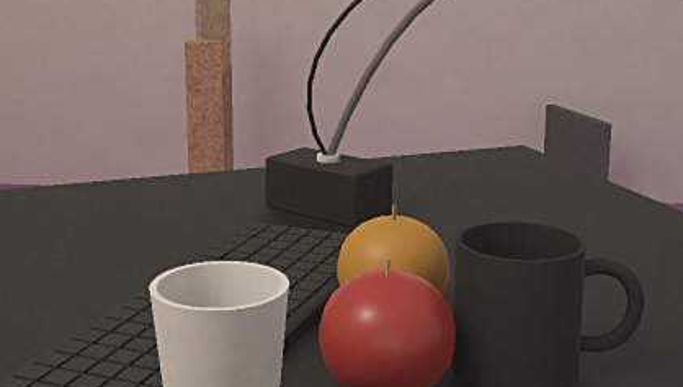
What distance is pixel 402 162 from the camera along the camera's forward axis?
117.2cm

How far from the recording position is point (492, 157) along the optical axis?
1.197 meters

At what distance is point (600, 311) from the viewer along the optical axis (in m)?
0.753

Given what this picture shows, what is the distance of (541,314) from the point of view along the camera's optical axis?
606 millimetres

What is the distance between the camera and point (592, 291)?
2.592 ft

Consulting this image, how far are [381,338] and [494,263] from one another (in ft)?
0.265

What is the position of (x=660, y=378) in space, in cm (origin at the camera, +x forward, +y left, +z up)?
(64.9, -19.6, -11.3)

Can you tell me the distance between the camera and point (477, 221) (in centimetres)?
95.9

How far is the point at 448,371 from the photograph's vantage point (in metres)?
0.656

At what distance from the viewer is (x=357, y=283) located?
0.605m

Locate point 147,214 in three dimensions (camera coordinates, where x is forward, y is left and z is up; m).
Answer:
(0.973, 0.181, -0.020)

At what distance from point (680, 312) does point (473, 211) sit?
274mm

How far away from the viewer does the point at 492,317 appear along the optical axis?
2.008ft

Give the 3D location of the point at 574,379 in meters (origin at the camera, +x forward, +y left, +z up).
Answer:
(0.636, -0.140, -0.112)
